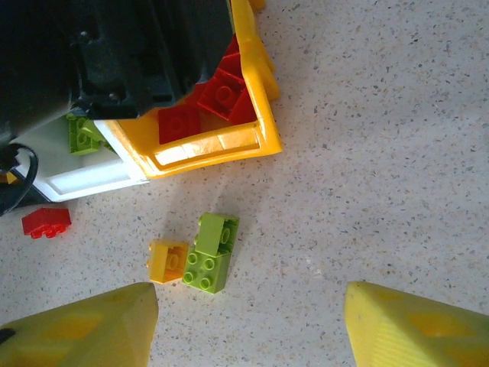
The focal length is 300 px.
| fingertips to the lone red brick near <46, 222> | 29.5 centimetres |
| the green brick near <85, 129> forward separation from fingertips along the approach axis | 23.3 centimetres |
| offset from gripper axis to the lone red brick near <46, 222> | Left: 20.7 centimetres; down: 9.5 centimetres |
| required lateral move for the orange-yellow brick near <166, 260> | Left |
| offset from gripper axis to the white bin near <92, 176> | Left: 14.2 centimetres; down: 3.9 centimetres |
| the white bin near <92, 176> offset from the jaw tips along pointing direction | 17.9 centimetres |
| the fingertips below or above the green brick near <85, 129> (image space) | Below |
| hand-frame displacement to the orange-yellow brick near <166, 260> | Left: 6.7 centimetres; down: 9.2 centimetres; forward: 12.6 centimetres |
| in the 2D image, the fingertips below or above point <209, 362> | Above |
